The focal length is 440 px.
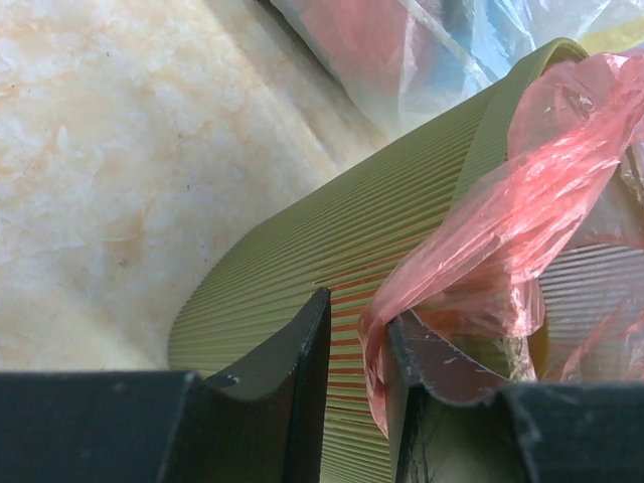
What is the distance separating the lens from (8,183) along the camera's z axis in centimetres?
31.2

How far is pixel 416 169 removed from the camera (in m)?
0.191

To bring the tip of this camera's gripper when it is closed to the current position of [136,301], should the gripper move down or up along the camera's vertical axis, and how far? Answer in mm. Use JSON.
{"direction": "down", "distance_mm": 27}

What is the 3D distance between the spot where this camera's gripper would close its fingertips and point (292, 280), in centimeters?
7.9

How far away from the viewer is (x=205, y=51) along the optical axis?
0.438 m

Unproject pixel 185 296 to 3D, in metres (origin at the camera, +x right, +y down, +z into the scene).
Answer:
(-0.113, 0.046, 0.372)

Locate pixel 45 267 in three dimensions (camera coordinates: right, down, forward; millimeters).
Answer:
(-190, 18, 314)

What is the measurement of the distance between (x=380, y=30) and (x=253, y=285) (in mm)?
283

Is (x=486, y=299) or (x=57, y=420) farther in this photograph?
(x=486, y=299)

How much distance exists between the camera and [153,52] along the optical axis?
0.401 meters

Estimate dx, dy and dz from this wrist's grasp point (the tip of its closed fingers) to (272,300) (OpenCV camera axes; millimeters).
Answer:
(-38, 12, 84)

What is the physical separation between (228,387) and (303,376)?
23 millimetres

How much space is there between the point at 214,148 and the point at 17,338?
0.218 meters

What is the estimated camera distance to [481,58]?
1.343ft

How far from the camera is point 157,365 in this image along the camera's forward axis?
1.135 feet

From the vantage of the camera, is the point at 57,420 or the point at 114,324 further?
the point at 114,324

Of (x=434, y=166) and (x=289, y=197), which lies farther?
(x=289, y=197)

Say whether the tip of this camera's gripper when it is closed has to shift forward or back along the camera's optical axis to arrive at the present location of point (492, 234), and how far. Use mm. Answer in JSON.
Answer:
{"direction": "back", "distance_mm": 21}

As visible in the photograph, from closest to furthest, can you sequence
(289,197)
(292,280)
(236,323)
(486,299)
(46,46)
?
(486,299), (292,280), (236,323), (46,46), (289,197)

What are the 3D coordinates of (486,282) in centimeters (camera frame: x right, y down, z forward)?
(5.0, 1.2, 12.9)

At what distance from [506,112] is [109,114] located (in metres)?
0.322

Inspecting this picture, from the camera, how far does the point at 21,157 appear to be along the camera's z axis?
320 mm

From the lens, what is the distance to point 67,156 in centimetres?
33.8

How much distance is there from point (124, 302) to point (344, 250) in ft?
0.717

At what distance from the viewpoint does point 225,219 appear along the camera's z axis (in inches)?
16.20

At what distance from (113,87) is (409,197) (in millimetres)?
304

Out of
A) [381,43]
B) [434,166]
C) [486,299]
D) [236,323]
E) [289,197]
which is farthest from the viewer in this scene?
[289,197]
